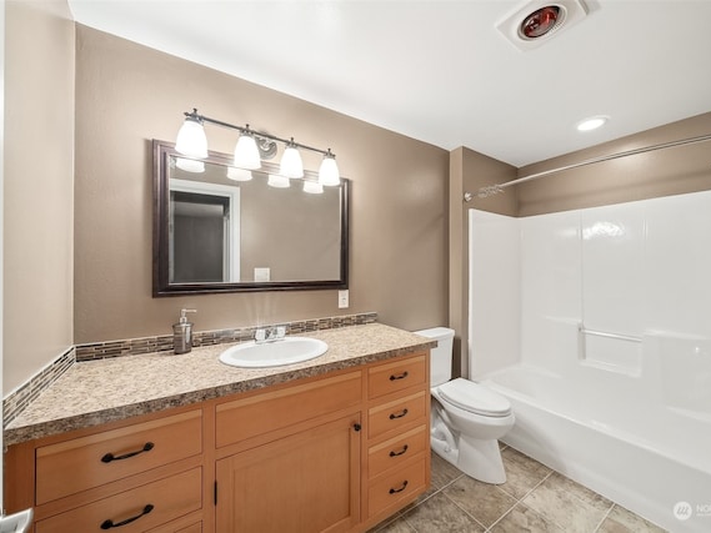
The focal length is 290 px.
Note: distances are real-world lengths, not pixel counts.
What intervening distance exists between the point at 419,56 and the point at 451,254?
56.5 inches

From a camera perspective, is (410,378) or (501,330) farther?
(501,330)

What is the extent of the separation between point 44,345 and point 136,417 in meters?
0.43

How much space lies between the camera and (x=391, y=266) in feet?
6.82

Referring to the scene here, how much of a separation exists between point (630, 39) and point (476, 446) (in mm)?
2237

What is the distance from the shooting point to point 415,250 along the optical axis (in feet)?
7.21

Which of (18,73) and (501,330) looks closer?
(18,73)

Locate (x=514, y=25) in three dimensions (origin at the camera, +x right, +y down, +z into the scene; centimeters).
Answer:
(67, -101, 118)

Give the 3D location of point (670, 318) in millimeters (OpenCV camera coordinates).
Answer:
(2139, 356, 1875)

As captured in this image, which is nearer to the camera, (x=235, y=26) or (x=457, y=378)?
(x=235, y=26)

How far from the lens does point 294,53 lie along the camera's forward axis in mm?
1388

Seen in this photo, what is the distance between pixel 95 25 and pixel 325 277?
1.51 metres

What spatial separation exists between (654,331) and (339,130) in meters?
2.56

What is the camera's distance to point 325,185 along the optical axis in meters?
1.78

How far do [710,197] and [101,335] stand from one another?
3417 mm

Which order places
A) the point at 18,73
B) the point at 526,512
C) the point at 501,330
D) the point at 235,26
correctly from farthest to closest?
the point at 501,330
the point at 526,512
the point at 235,26
the point at 18,73

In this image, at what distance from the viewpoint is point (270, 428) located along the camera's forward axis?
108 cm

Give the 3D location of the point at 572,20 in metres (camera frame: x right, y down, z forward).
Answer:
(0.89, -1.01, 1.15)

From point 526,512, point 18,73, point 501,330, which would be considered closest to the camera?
point 18,73

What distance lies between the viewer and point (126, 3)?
1.16m

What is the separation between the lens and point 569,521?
56.8 inches

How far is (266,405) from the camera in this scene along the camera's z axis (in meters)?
1.07

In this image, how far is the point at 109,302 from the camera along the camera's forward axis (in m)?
1.27
